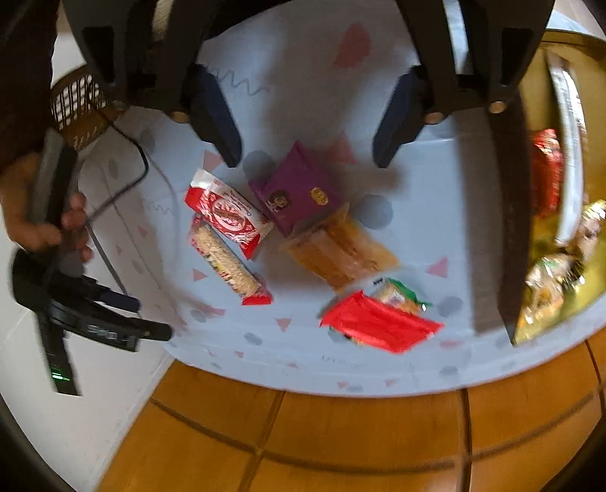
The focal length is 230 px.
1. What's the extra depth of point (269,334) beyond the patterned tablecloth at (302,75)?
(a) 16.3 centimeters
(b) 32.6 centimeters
(a)
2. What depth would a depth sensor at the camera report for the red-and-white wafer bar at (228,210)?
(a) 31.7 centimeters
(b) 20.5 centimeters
(b)
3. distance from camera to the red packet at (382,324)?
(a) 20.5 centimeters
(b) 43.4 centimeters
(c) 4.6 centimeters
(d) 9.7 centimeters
(a)
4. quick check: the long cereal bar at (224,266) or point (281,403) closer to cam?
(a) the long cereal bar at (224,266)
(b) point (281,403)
(a)
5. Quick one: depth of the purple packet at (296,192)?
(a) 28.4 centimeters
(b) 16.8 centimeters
(b)
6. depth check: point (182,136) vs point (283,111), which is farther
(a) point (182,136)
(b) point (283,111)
(a)
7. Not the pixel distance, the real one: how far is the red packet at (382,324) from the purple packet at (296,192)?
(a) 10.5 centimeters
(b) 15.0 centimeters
(b)
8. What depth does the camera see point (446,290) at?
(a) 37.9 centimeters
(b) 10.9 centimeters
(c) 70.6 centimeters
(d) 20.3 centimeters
(d)
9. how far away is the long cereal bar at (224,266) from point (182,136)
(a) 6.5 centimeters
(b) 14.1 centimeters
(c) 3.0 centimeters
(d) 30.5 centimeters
(b)
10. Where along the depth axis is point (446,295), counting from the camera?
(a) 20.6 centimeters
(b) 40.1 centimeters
(a)
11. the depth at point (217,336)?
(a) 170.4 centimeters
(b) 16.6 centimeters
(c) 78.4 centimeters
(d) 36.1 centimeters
(d)
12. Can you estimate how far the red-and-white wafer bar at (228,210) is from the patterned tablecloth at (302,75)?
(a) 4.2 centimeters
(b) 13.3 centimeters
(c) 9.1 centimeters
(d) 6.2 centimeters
(b)
